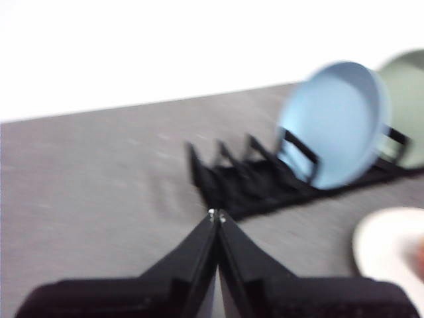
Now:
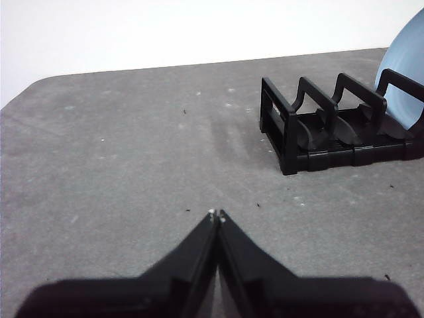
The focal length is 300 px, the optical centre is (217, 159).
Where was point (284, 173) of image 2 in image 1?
hidden
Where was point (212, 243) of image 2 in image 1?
on the gripper
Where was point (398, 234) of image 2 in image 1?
hidden
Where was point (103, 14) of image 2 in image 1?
[28, 65]
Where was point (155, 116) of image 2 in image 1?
[92, 173]
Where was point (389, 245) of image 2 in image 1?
hidden
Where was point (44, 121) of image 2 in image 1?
out of view
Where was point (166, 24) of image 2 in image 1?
[95, 71]
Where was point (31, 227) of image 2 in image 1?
out of view
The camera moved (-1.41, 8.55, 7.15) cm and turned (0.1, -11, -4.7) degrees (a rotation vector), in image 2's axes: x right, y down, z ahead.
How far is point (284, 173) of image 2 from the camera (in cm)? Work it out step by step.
In image 1: hidden, so can't triangulate
Depth by eye ≈ 35.4 cm
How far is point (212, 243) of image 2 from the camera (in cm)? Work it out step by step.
In image 1: it moves with the camera, so can't triangulate
Depth by eye ≈ 10.5 cm
